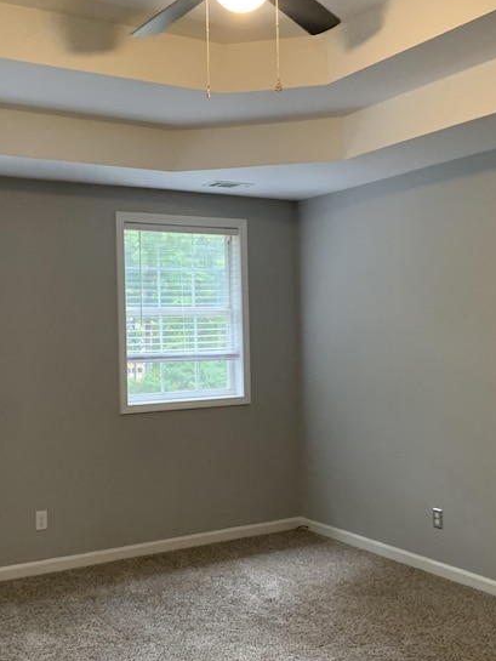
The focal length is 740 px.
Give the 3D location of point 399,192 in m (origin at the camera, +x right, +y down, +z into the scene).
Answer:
(0.93, -0.85, 4.63)

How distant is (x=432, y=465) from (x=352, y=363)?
0.93 meters

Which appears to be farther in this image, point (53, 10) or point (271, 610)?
point (271, 610)

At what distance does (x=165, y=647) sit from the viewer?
334 centimetres

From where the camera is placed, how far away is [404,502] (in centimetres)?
460

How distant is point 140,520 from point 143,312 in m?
1.38

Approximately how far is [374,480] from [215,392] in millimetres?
1250

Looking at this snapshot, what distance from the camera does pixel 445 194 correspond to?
4.31 m

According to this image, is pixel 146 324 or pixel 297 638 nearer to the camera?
pixel 297 638

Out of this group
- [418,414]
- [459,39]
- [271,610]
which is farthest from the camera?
[418,414]

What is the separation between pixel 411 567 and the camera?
14.7ft

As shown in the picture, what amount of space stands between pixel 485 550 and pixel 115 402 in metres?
2.37

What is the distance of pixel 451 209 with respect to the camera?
428 cm

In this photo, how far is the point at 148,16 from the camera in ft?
10.5

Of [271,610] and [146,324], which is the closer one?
[271,610]

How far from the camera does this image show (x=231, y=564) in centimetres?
456

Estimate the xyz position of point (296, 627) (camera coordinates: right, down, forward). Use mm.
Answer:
(234, 1442, 3562)

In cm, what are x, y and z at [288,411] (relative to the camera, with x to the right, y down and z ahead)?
(29, 60, 547)

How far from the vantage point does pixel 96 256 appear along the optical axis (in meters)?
4.68

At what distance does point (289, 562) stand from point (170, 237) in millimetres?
2275

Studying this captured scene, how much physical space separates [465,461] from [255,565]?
55.7 inches

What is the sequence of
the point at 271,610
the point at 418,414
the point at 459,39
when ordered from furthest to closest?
the point at 418,414 → the point at 271,610 → the point at 459,39

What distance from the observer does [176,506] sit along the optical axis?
492cm
